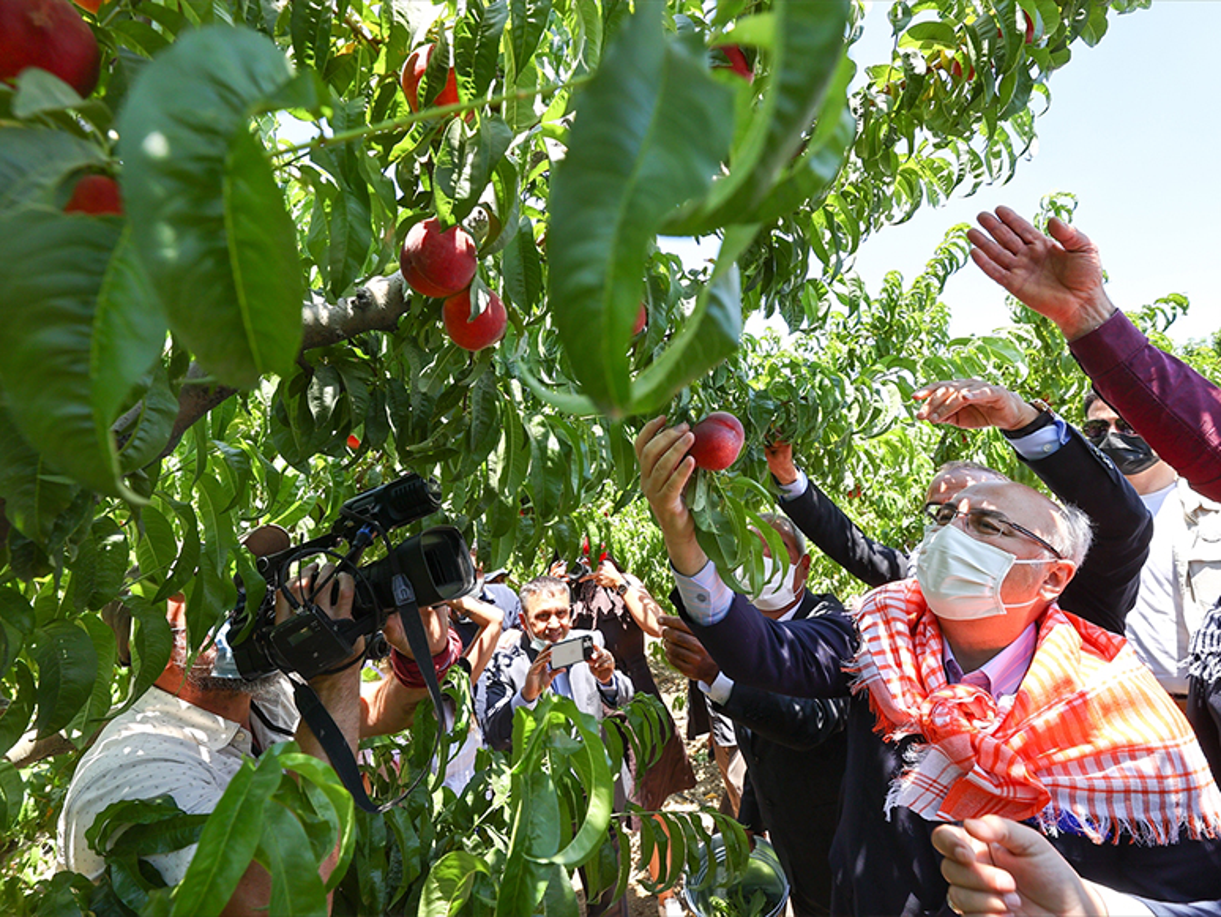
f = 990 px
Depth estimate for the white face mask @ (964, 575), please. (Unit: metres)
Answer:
1.192 metres.
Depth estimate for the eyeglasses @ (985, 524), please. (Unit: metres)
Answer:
1.233 metres.
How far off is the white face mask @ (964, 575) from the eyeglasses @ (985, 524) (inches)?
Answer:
3.2 inches.
